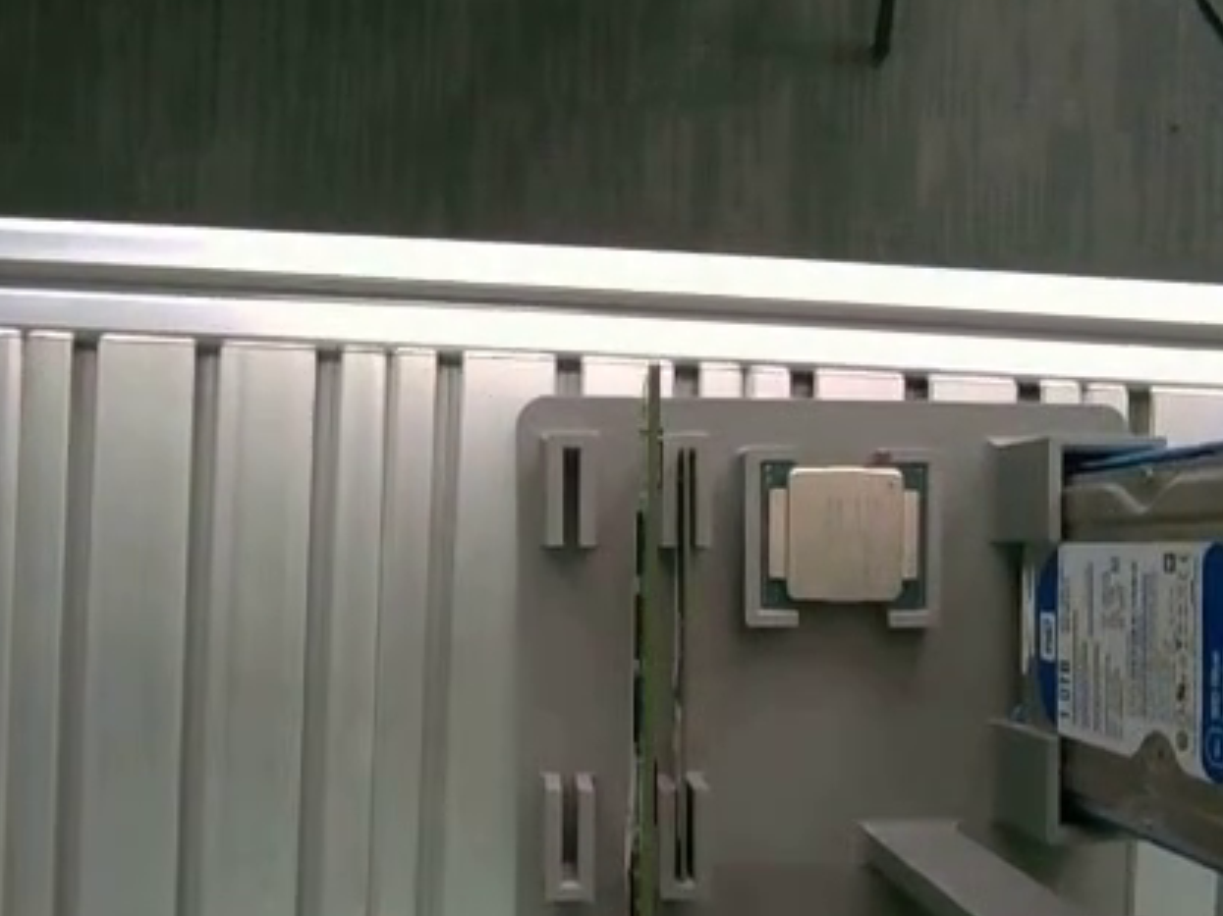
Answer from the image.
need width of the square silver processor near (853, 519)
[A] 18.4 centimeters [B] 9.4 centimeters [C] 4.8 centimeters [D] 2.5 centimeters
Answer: C
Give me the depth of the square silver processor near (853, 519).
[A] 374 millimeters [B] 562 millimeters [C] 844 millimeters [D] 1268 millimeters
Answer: A
